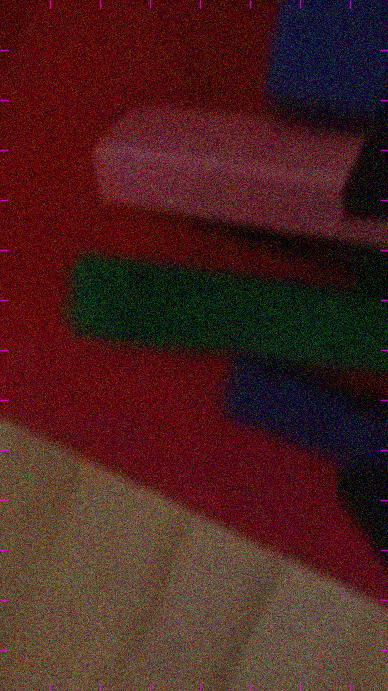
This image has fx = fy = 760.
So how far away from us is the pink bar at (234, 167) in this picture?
0.158 m

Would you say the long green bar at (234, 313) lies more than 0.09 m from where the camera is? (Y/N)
Y

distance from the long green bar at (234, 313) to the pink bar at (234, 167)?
0.033 m

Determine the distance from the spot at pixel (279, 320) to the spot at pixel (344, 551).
0.045 m

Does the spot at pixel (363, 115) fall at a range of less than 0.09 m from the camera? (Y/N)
N

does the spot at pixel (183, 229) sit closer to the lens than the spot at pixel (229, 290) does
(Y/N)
N

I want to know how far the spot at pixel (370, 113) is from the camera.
0.153 m

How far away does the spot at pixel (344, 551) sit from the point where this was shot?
0.136 m

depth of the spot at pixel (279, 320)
0.146 m

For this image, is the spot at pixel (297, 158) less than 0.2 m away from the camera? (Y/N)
Y

